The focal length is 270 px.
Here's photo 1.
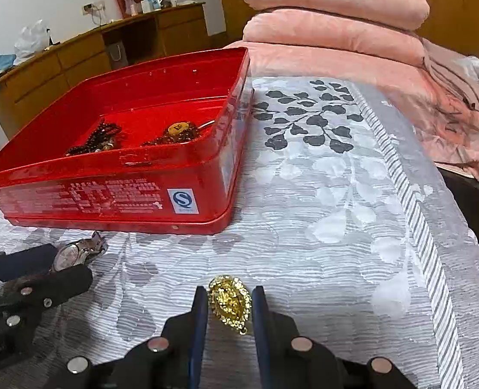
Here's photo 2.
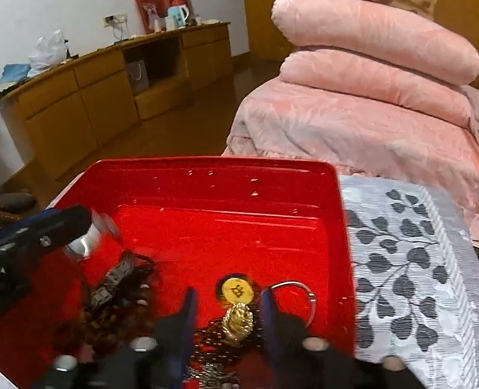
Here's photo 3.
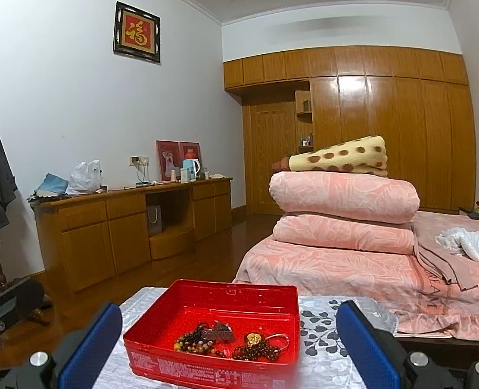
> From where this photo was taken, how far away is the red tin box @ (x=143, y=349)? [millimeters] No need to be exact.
294 mm
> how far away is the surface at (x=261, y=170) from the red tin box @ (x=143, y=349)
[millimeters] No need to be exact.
4066 mm
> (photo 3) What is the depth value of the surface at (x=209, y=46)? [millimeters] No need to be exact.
3494 mm
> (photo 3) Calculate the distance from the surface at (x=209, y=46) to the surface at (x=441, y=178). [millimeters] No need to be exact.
3625 mm
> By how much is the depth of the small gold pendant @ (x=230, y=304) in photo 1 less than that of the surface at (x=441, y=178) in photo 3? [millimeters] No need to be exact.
2500 mm
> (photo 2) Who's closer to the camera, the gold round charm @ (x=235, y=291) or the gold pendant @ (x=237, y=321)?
the gold pendant
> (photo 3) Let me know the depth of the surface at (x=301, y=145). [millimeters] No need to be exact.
3731 mm
